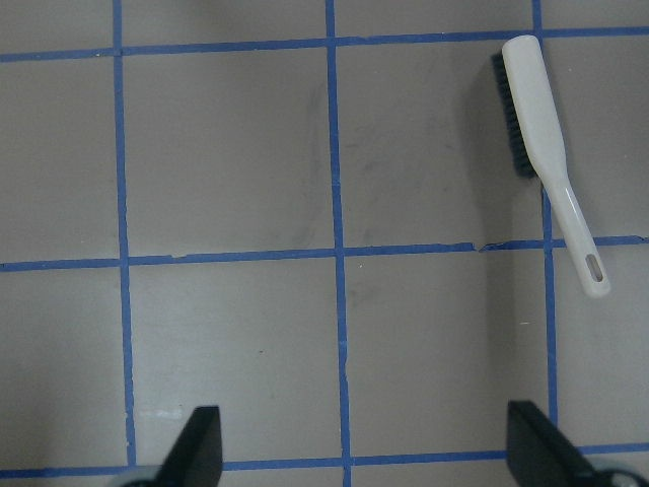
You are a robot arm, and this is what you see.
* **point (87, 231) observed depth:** 53.0 cm
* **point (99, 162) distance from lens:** 52.9 cm
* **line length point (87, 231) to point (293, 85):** 28.4 cm
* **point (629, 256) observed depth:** 53.2 cm
